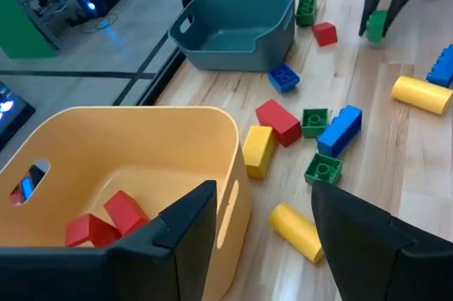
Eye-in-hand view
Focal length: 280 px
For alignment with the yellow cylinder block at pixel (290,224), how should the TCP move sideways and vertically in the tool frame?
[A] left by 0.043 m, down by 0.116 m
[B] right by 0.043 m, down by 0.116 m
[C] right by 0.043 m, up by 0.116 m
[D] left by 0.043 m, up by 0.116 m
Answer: [B]
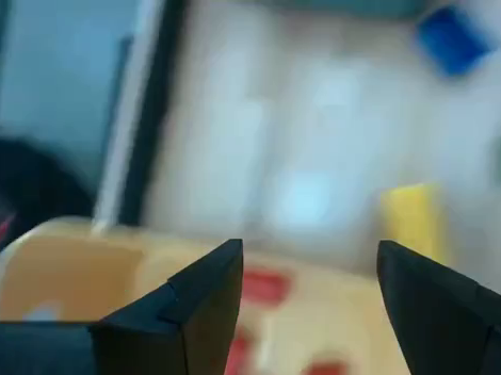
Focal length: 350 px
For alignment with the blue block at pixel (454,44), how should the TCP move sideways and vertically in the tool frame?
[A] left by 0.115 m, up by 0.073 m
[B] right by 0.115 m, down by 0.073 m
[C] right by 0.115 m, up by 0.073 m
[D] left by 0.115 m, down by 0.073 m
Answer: [C]
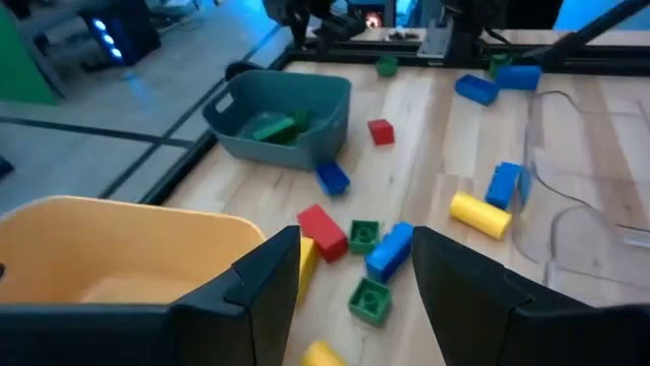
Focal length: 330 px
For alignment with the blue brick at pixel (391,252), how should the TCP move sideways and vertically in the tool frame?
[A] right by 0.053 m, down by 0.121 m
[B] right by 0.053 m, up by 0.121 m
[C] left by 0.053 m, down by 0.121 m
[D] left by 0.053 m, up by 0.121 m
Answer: [A]
